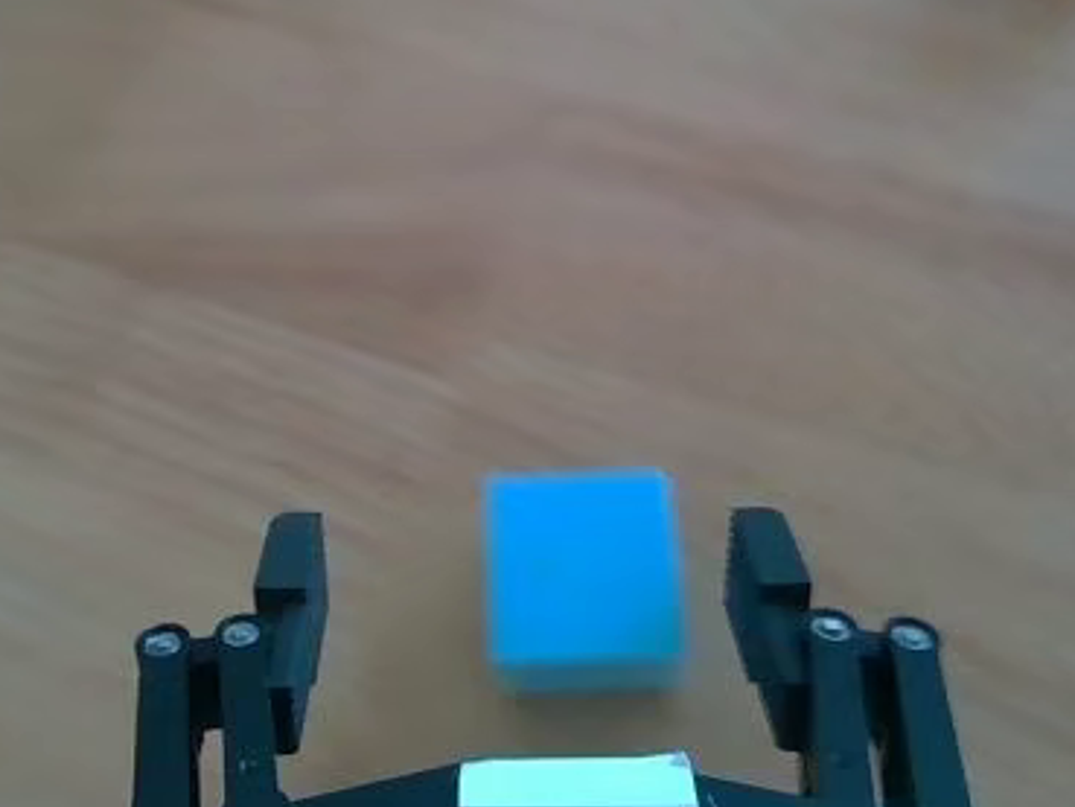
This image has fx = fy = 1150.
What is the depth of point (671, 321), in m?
0.235
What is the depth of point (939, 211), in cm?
24.0
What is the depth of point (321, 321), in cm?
24.5
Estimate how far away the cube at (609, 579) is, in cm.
18.0
